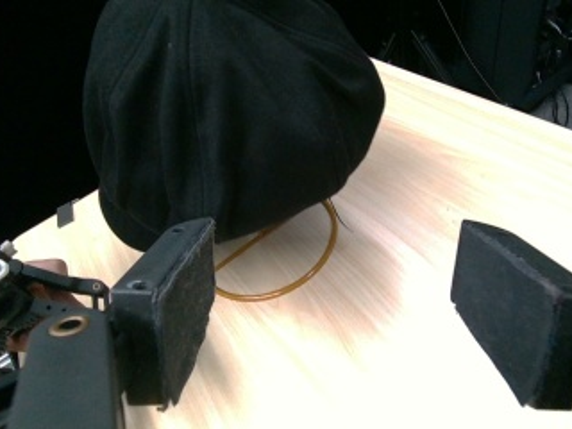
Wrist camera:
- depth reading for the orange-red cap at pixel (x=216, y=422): Orange-red cap not visible.
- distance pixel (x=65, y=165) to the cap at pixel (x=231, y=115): 1.08 m.
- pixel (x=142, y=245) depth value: 0.31 m.
